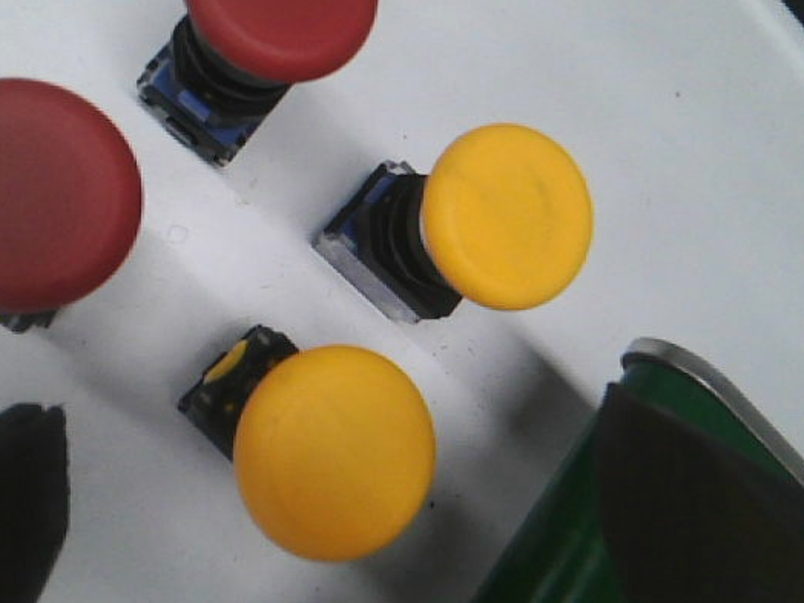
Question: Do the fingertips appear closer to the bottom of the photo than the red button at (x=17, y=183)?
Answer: Yes.

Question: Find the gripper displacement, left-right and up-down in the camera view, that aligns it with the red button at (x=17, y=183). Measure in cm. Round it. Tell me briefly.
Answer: 5 cm to the left and 4 cm up, roughly.

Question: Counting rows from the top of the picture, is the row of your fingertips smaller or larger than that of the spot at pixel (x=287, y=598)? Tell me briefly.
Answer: The row number is smaller for the fingertips.

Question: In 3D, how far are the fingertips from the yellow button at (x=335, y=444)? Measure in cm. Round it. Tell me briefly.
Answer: The gap is 2 cm.

